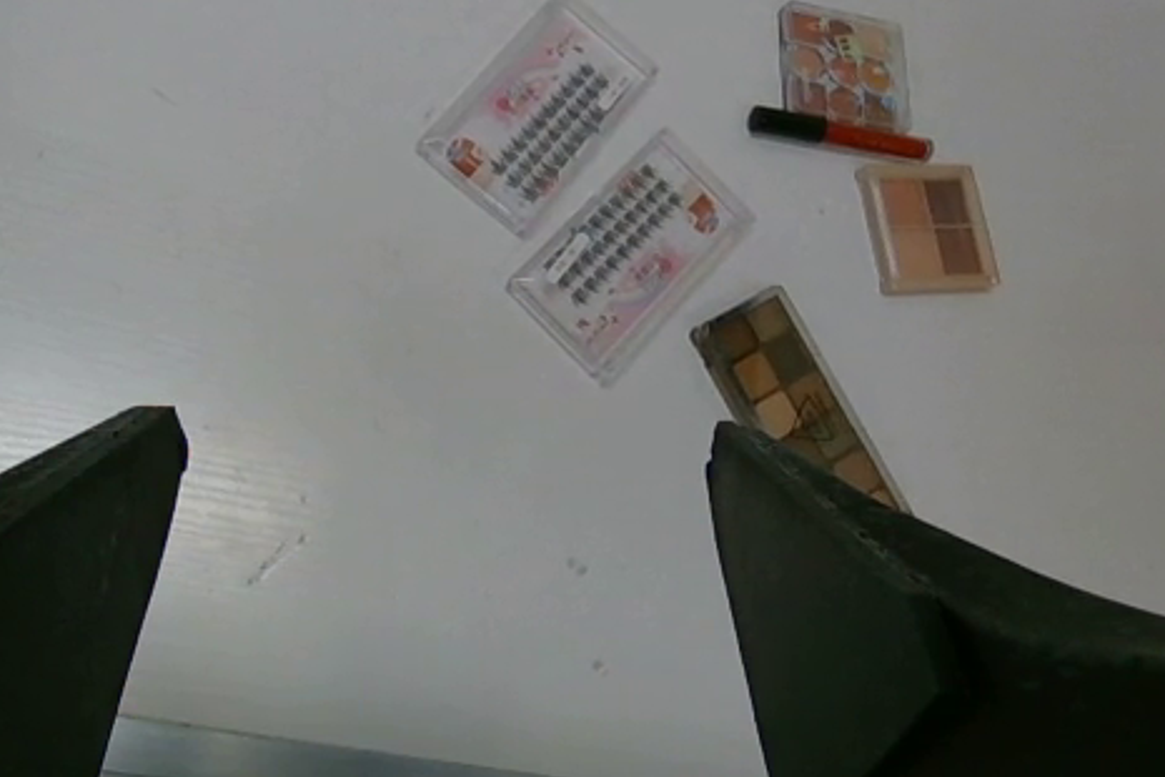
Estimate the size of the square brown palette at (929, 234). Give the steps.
Real span ~ 6.8 cm
Endpoints: (915, 167), (941, 292)
Span in pixels = sqrt((941 - 915)**2 + (292 - 167)**2) = 128 px
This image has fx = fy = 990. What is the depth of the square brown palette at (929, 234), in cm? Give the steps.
Depth = focal length * real span / span in pixels = 990 * 6.8 / 128 = 52.6 cm
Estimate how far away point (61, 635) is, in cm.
11.0
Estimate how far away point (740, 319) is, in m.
0.46
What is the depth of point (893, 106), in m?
0.53
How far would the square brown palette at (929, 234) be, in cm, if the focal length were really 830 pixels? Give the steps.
Depth = focal length * real span / span in pixels = 830 * 6.8 / 128 = 44.1 cm
